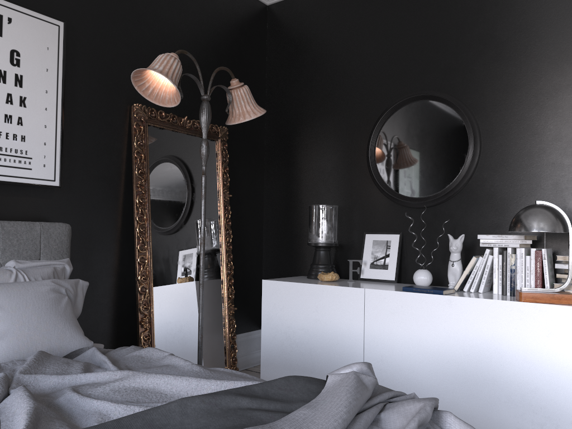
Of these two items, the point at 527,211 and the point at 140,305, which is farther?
the point at 140,305

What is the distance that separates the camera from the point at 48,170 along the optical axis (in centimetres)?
309

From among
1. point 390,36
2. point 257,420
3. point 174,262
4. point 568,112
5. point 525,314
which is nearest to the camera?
point 257,420

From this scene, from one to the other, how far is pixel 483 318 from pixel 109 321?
2.49 m

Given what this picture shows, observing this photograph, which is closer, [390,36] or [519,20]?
[519,20]

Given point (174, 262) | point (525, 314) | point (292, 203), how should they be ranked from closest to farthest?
point (525, 314) → point (174, 262) → point (292, 203)

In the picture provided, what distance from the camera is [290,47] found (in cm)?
473

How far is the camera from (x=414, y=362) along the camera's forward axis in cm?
323

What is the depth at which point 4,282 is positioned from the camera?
7.97 feet

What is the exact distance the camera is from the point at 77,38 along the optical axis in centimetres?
330

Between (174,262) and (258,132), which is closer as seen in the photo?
(174,262)

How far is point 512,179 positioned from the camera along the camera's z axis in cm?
352

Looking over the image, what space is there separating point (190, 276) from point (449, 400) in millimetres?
2074

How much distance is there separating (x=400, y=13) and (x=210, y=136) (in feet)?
6.14

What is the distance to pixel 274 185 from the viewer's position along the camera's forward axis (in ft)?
15.7

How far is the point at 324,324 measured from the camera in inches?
144

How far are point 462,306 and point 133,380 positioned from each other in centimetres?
209

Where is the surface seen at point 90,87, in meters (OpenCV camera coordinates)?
(-1.33, -0.93, 3.37)

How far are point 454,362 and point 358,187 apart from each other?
1709 millimetres

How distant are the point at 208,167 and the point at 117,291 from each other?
4.18 ft

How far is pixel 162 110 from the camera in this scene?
3.81m

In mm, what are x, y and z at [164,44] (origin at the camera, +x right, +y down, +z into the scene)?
(-952, -1407, 3883)

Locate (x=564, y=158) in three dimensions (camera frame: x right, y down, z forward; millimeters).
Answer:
(1869, -443, 3325)
